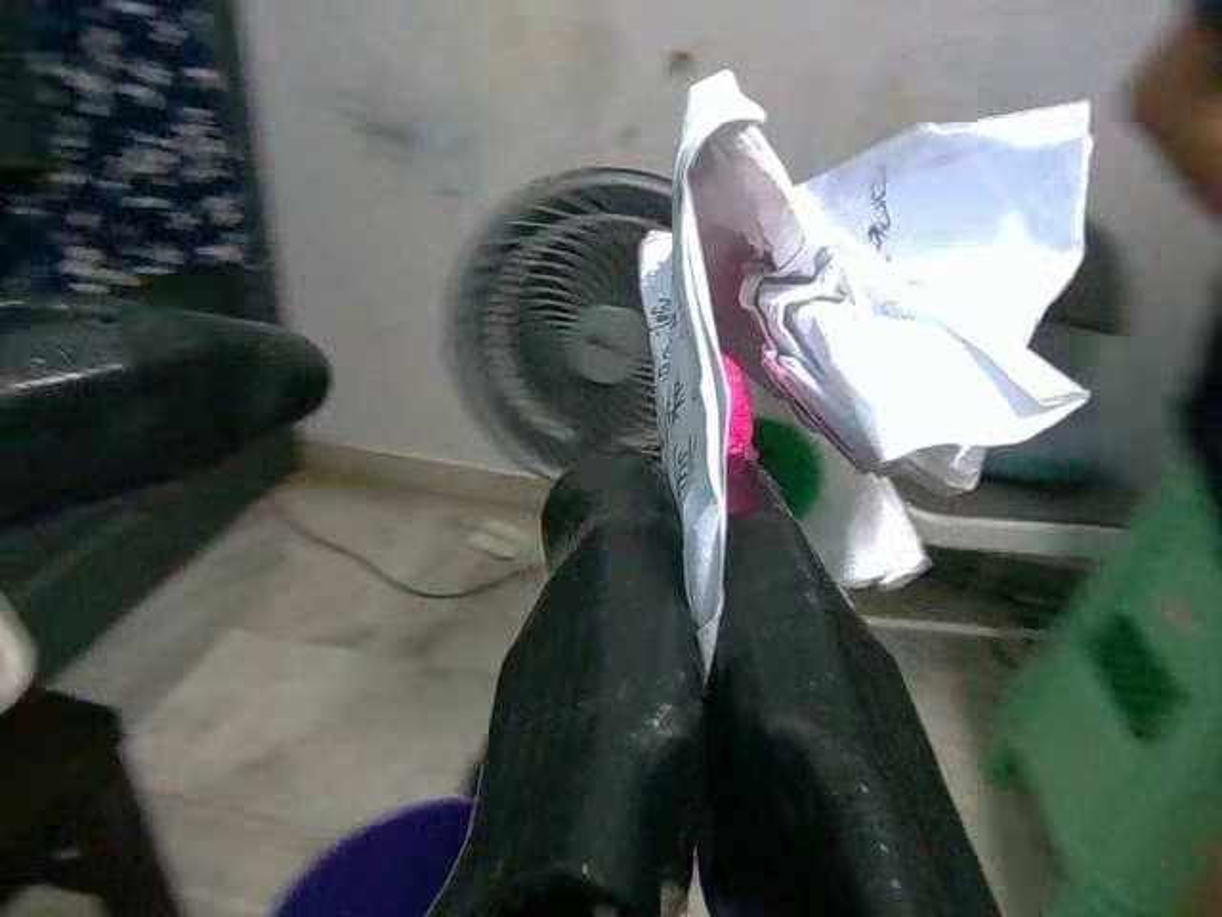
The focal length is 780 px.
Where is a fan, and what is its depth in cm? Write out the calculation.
Position in the image: (548, 335)
Endpoints: (547, 476), (566, 175)
Apparent size = √((566 − 547)² + (476 − 175)²) = 302 px
Real size ≈ 24.2 cm
Depth = focal length × real size ÷ apparent size = 780 × 24.2 ÷ 302 = 62.5 cm
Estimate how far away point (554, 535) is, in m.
0.077
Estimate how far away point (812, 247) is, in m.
0.103
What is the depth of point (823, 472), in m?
0.111
